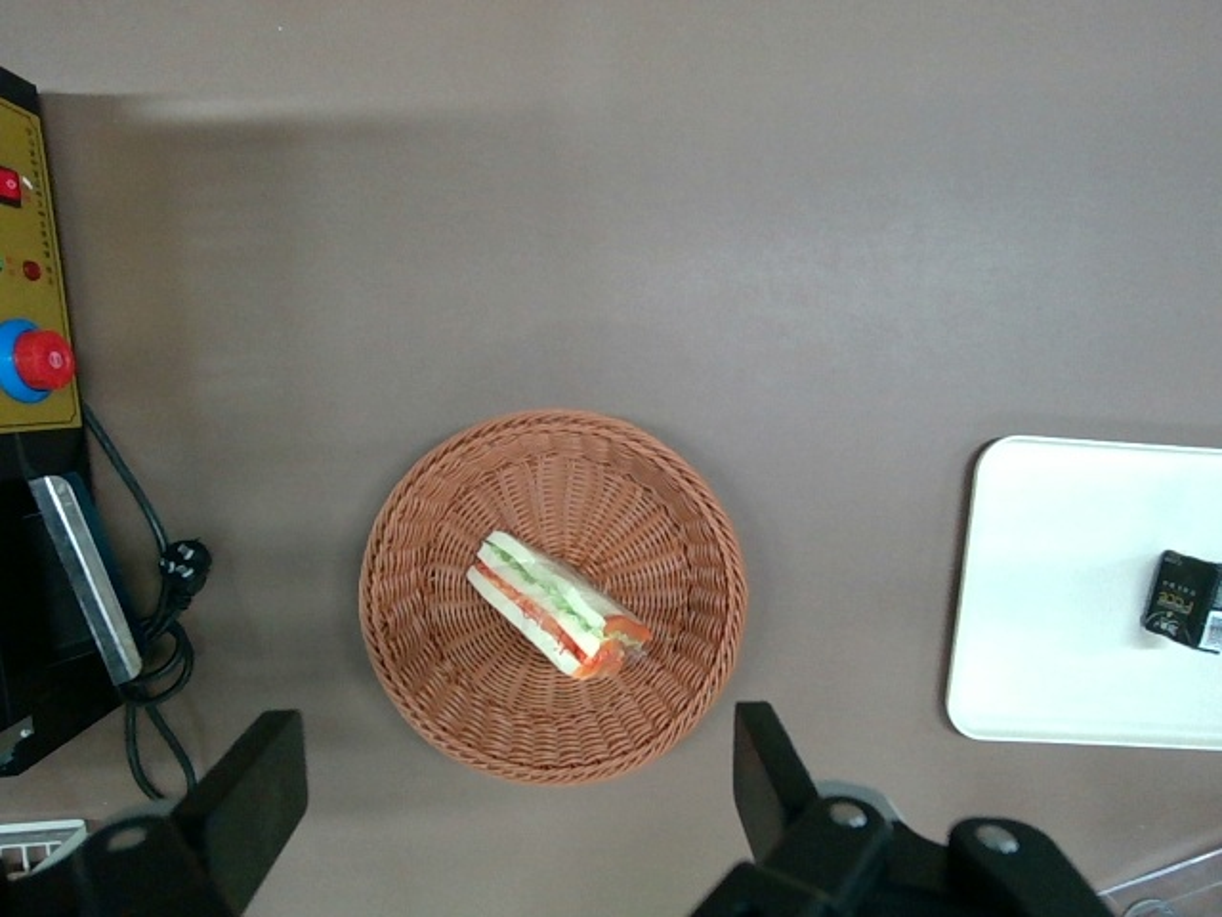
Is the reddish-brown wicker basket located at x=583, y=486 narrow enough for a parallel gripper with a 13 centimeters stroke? no
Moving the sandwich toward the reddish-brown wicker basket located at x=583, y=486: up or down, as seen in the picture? up
